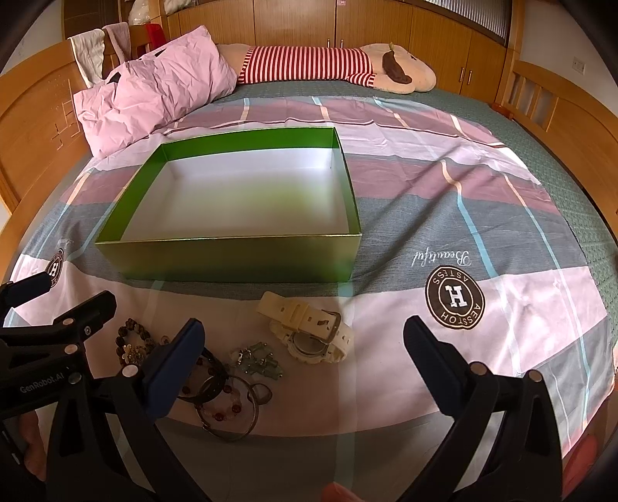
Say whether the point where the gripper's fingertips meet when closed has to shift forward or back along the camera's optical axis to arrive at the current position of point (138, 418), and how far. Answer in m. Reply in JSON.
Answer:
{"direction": "back", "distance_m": 0.088}

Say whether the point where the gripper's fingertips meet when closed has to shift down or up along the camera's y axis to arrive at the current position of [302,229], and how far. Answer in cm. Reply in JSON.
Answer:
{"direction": "up", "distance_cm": 6.3}

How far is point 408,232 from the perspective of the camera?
27.9cm

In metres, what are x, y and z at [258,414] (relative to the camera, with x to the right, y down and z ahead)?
(-0.039, 0.137, 0.163)

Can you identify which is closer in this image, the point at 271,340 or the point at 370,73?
the point at 271,340

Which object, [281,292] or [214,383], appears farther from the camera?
[281,292]

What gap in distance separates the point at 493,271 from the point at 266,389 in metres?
0.30

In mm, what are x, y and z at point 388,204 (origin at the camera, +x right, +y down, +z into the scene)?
(116, -66, 312)

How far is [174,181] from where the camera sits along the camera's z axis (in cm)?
35.3

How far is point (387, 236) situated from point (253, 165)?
0.740ft

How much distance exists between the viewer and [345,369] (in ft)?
0.61

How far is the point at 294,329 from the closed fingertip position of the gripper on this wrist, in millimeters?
37

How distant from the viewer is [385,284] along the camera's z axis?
0.23 meters

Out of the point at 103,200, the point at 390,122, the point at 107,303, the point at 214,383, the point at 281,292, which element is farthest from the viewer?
the point at 390,122

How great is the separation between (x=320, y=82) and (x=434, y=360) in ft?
3.26

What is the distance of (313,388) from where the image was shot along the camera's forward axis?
178 mm

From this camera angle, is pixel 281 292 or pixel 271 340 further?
pixel 281 292

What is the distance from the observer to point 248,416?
16.2 cm

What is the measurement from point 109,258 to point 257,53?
0.95 m

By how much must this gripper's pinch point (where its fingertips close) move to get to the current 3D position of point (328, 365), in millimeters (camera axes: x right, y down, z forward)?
(20, 62, 60)

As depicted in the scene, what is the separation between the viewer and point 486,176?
37.4cm

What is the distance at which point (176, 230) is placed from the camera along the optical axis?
28.5cm

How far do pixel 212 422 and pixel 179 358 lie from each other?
13.5 centimetres

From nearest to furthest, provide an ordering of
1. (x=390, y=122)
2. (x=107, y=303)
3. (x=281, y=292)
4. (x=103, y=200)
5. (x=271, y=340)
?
(x=107, y=303) → (x=271, y=340) → (x=281, y=292) → (x=103, y=200) → (x=390, y=122)

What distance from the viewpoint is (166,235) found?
0.28 meters

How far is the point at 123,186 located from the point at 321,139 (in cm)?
39.4

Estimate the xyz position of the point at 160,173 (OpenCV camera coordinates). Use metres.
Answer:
(-0.229, -0.125, 0.313)
